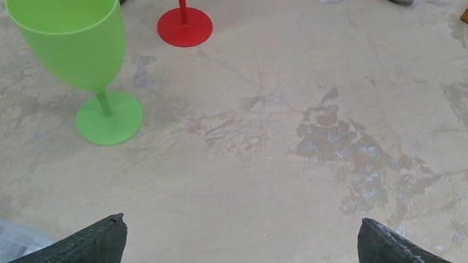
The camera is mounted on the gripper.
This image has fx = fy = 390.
Hand placement for shoving the green goblet away from the gripper: left or right side of it, from the camera's view? Right.
Swinging the camera left or right would put the green goblet closer to the centre of view. Which is it? Left.
